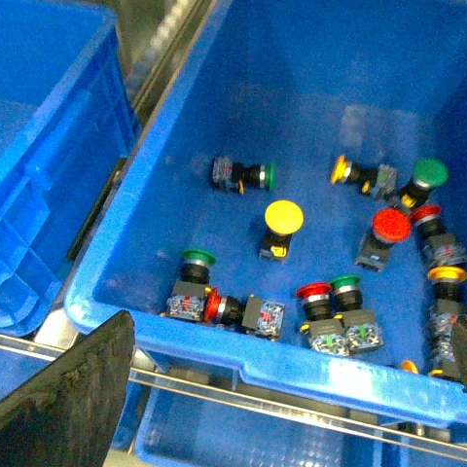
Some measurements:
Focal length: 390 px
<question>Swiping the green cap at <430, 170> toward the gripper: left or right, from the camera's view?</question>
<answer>Left.</answer>
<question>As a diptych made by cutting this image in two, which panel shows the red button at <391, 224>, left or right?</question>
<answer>Right.</answer>
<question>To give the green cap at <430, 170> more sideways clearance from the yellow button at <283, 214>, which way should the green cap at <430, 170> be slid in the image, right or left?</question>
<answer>Right.</answer>
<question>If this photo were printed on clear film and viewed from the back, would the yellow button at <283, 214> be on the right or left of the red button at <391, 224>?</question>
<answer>Right.</answer>
